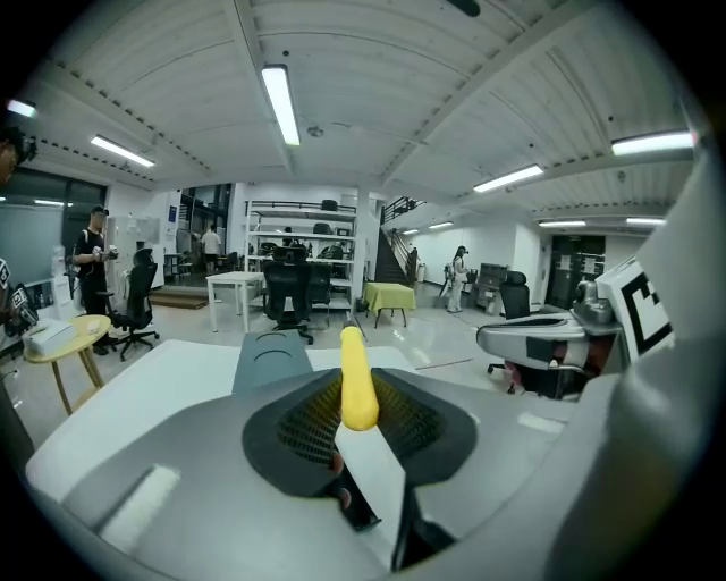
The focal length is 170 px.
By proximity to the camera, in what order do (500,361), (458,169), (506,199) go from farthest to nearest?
(506,199), (458,169), (500,361)

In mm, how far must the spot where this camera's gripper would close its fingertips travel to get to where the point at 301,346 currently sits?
333

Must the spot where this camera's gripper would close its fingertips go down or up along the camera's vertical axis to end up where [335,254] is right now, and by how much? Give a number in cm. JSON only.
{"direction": "up", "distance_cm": 63.2}

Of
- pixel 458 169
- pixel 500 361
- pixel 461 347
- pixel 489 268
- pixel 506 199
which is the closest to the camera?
pixel 500 361

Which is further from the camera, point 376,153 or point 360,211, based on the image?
point 360,211

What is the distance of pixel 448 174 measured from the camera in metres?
2.704

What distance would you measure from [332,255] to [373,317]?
135.8cm

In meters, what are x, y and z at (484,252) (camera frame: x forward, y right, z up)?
(4.142, 3.610, 0.973)

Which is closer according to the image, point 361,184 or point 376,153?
point 376,153

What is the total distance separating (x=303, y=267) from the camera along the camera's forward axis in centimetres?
165.2

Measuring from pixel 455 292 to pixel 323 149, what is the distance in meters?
4.087

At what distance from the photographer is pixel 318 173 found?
310.7 centimetres

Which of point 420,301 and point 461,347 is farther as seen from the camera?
point 420,301

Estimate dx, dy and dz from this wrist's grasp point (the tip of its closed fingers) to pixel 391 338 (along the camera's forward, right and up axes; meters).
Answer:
(2.232, 0.480, -0.687)

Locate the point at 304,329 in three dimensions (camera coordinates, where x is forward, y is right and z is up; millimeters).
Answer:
(2298, -742, -603)

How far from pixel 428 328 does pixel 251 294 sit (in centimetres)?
330.0

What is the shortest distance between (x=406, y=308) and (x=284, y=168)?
362.0cm

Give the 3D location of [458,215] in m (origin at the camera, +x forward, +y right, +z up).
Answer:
(4.723, 3.211, 2.278)

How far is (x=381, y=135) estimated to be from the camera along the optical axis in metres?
1.945

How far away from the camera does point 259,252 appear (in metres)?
2.731

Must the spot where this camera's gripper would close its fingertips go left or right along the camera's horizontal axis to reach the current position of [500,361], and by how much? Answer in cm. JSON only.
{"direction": "right", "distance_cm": 185.1}

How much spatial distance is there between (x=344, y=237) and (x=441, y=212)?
3.721m

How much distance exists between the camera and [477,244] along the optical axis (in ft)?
14.374

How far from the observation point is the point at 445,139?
5.795 ft

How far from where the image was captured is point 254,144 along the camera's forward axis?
2.029 metres

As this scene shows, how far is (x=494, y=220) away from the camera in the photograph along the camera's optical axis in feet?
12.340

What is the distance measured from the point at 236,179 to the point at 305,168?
1497mm
